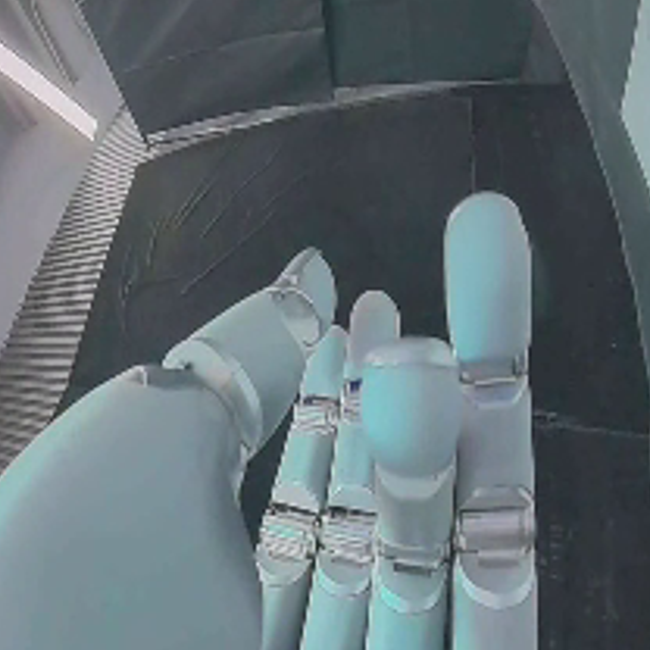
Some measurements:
From the viewpoint of this photo, the spot at 157,79 is 1.4 m away.
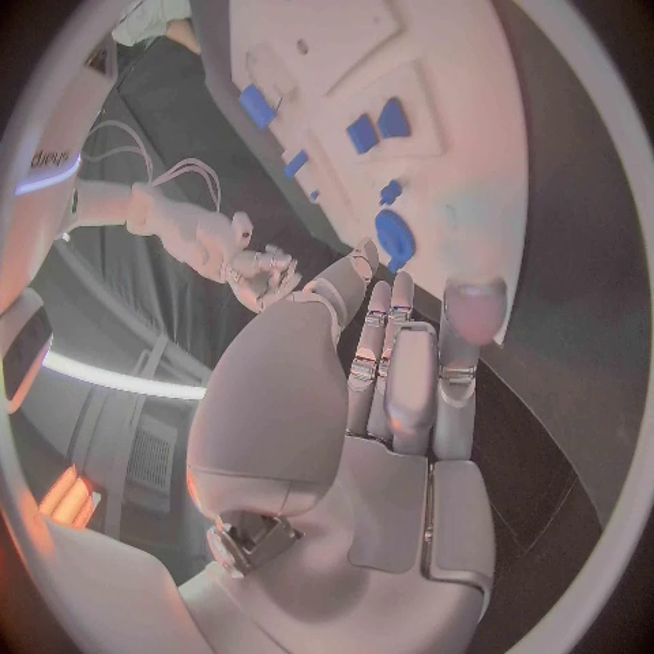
From the viewpoint of this photo, the spot at 473,205 is 0.1 m away.
